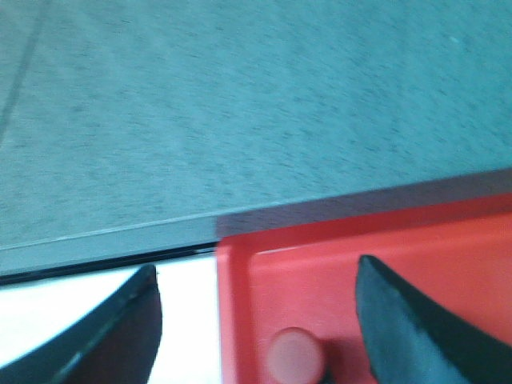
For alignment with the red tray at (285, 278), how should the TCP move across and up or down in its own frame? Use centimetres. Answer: 2.4 right; 13.3 down
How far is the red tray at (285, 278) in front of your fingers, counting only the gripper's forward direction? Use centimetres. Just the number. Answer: 20.3
